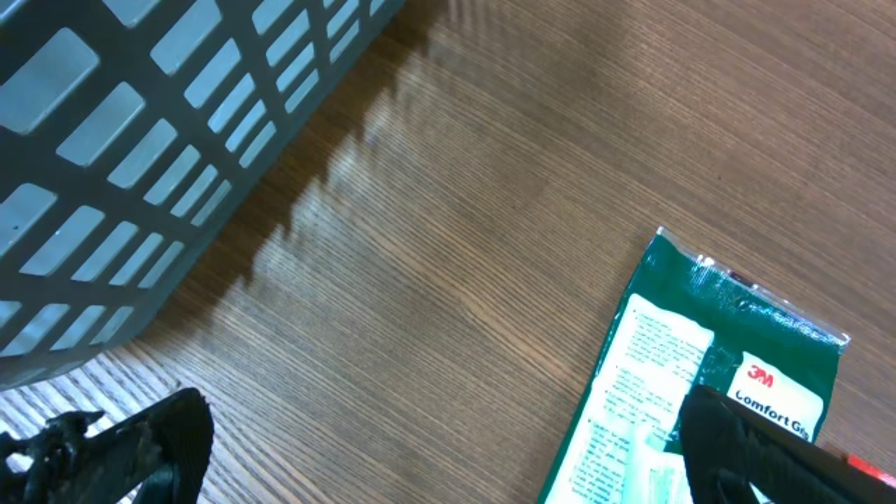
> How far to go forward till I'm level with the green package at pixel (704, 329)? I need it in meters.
Estimated 0.147 m.
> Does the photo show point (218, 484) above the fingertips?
No.
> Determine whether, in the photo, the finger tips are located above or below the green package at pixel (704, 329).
In the photo, the finger tips are below the green package at pixel (704, 329).
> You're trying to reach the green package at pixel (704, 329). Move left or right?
My answer: right.
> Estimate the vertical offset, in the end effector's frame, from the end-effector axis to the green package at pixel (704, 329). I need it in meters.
Move the gripper 0.085 m down.
